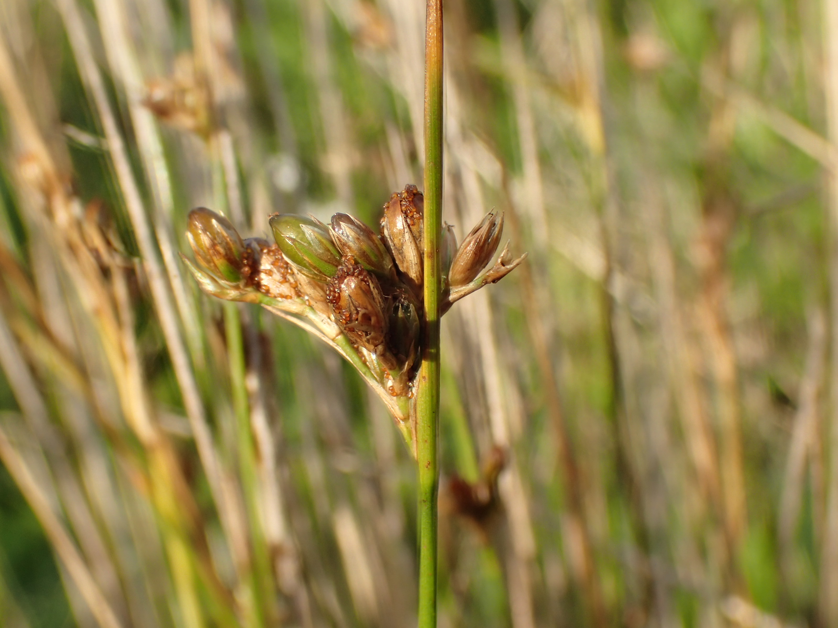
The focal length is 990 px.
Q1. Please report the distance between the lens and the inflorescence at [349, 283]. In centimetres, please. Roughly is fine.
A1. Depth: 4 centimetres.

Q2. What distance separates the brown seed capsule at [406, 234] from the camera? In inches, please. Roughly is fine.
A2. About 2 inches.

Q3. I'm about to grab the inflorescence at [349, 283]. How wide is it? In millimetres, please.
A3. 15 millimetres or so.

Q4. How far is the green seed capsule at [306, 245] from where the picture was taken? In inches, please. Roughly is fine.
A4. The depth is 2 inches.

